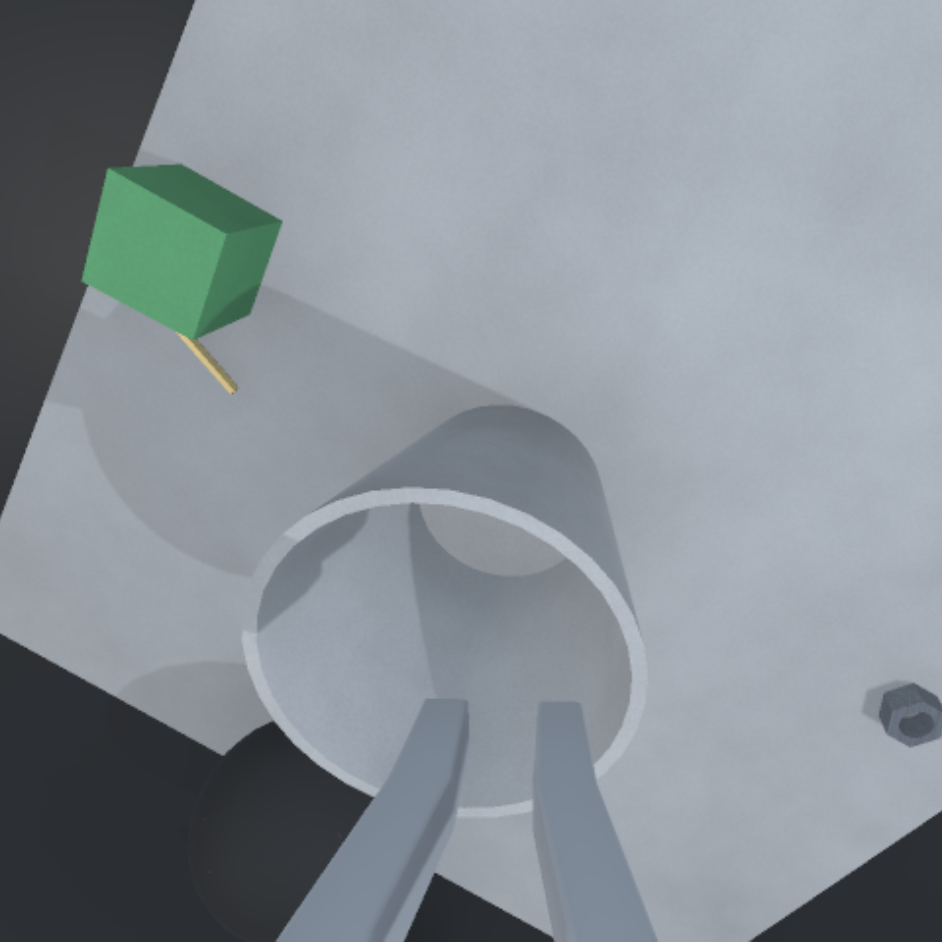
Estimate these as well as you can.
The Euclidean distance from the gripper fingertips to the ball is 11.7 cm.
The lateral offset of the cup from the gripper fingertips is 2.2 cm left.
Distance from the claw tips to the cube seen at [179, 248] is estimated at 12.6 cm.
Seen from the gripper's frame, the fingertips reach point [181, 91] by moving 8.3 cm left, 10.9 cm up and 9.2 cm forward.
